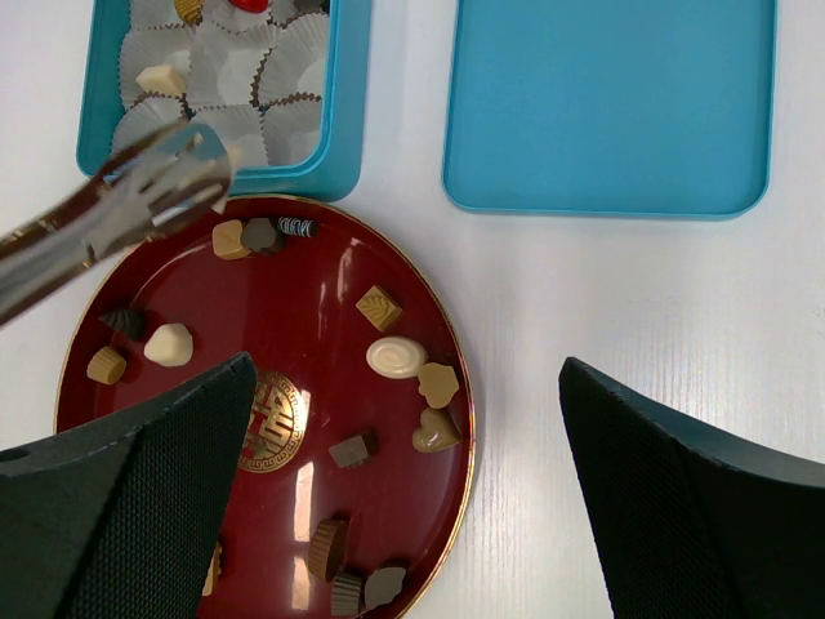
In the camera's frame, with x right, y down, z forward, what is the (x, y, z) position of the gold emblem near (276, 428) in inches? (-3.7, 3.2, 13.4)
